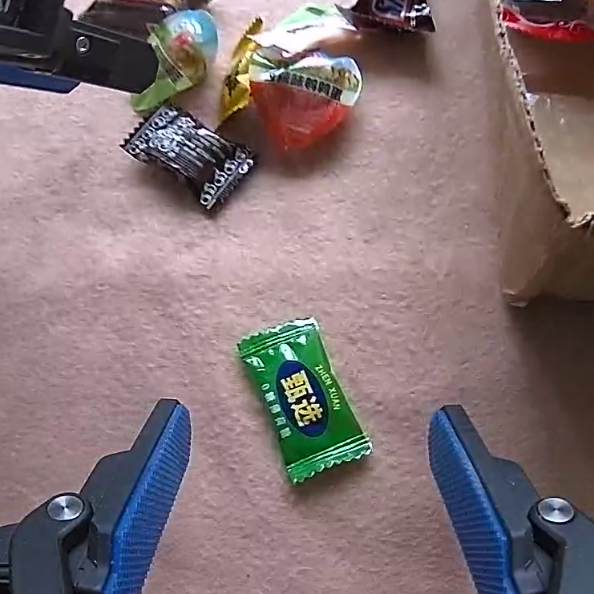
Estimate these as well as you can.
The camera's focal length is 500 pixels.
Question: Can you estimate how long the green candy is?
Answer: 1.8 inches

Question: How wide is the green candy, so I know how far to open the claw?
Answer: 0.9 inches

